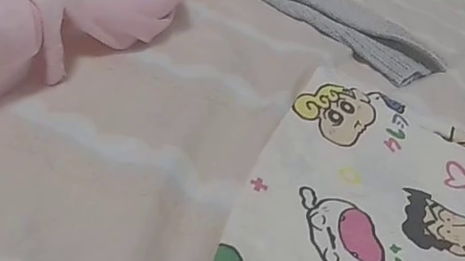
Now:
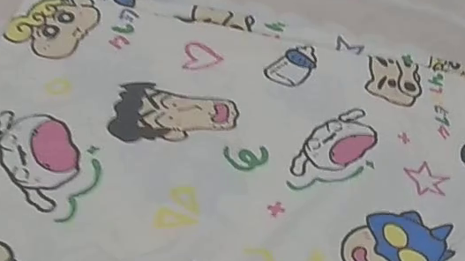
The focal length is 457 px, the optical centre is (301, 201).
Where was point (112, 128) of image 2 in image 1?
[406, 230]
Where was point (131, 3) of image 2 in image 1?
[400, 110]
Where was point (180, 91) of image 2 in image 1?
[451, 207]
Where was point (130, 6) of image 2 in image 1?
[399, 112]
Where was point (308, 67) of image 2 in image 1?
out of view
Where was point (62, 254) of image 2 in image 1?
out of view
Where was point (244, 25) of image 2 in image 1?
out of view
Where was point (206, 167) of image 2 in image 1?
out of view
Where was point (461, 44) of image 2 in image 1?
out of view
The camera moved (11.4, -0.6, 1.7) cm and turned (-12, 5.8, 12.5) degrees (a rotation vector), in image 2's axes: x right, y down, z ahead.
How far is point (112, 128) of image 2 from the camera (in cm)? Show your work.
Same point in image 1: (406, 230)
Lens distortion: too large to triangulate
Depth by eye ≈ 20.2 cm
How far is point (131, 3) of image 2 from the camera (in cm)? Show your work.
Same point in image 1: (400, 110)
Lens distortion: too large to triangulate
Depth by eye ≈ 24.6 cm
